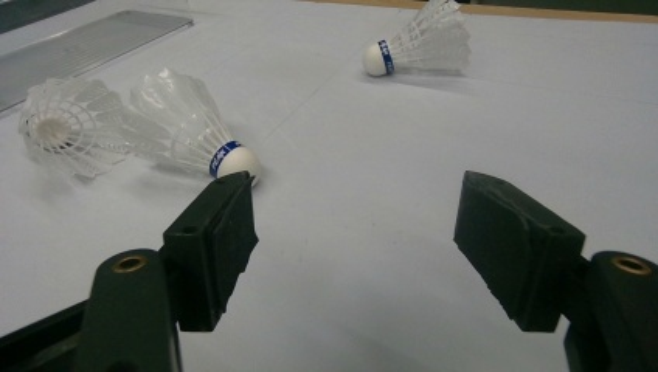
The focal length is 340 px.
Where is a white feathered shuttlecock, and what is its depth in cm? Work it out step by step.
Pixel: (81, 99)
Opposite edges: (69, 80), (74, 174)
Size in pixels = √((74 − 69)² + (174 − 80)²) = 94 px
Physical size ≈ 6.0 cm
Distance = focal length × physical size / size in pixels = 340 × 6.0 / 94 = 21.7 cm
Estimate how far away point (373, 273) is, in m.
0.155
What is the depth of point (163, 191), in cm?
20.6
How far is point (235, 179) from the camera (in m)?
0.092
